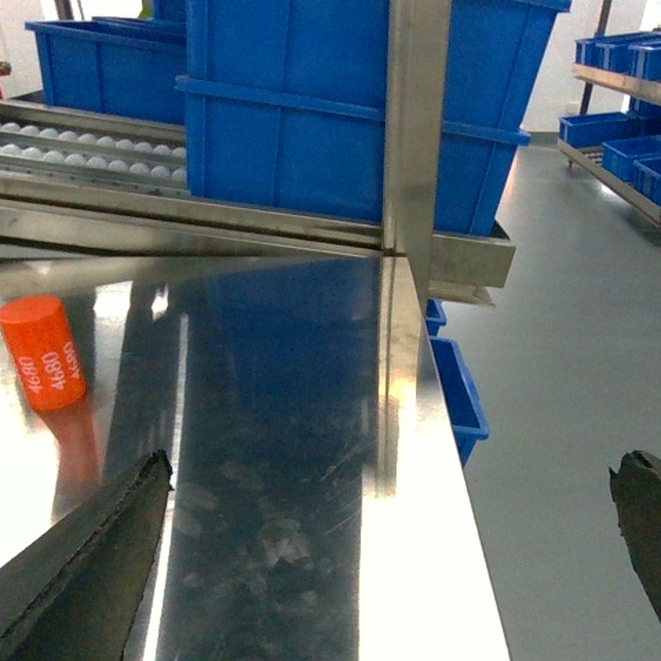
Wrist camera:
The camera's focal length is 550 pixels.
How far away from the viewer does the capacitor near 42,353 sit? 42.4 cm
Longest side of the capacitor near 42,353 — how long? 9.4 cm
